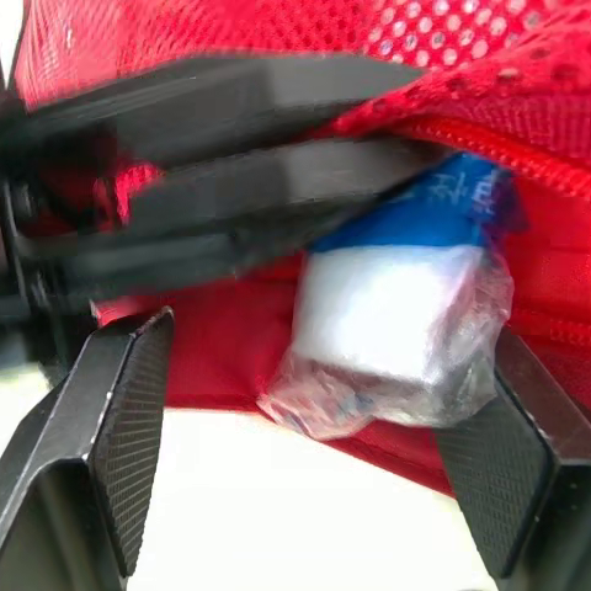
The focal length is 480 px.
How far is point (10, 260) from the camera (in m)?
0.081
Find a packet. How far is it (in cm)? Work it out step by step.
Location: (395, 308)
Edges: (306, 267), (499, 333)
Size in pixels = √((499 − 306)² + (333 − 267)²) = 204 px
Real size ≈ 3.1 cm
Distance from the camera = focal length × real size / size in pixels = 480 × 3.1 / 204 = 7.3 cm
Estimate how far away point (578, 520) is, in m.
0.059
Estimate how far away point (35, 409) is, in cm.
6.8
